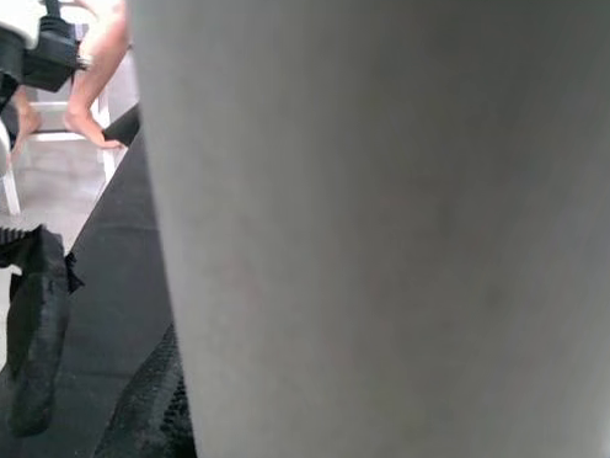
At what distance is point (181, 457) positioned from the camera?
0.197ft

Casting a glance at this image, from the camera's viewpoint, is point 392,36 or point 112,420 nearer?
point 392,36

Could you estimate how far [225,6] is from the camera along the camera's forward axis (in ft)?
0.140

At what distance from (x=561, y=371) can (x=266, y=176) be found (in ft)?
0.121

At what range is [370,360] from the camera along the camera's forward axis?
2.02 inches

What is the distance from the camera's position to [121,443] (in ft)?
0.198

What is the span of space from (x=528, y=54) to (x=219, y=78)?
0.086 ft

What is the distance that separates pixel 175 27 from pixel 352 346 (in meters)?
0.035

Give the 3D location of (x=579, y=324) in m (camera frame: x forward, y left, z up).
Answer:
(0.050, -0.028, -0.010)

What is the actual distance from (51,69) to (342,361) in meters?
0.148

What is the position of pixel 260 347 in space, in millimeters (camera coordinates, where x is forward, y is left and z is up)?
(54, 5, -13)

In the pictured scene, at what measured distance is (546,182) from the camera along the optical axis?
4.4cm

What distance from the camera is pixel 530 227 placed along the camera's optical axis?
46 millimetres

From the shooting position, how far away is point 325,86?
43mm

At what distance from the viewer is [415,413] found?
2.11 inches

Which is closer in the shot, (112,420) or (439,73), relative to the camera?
(439,73)

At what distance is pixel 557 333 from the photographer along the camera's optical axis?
1.98 inches

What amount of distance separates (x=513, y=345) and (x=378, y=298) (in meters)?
0.015

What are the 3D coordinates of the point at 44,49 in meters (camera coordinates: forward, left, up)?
(0.151, 0.079, 0.054)
